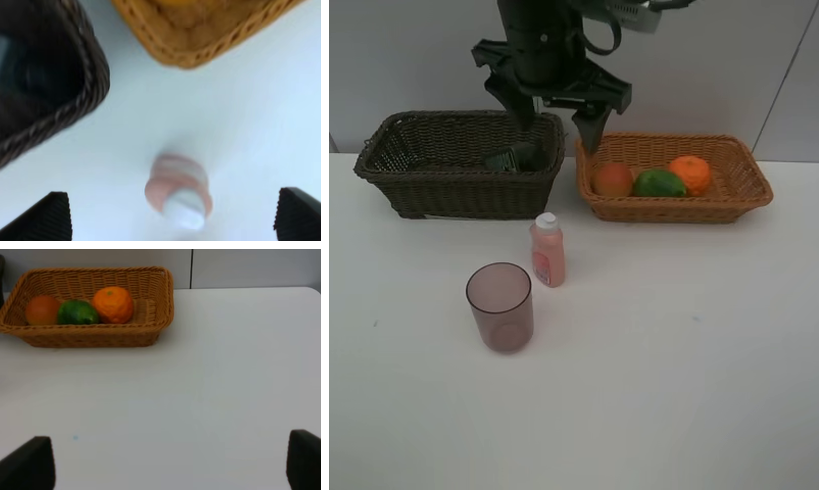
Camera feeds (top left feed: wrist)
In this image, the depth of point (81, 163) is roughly 30 centimeters.
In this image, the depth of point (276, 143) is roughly 29 centimeters.
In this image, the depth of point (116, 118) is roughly 29 centimeters.
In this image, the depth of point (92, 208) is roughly 30 centimeters.
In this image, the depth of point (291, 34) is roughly 28 centimeters.
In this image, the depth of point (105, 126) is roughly 30 centimeters.
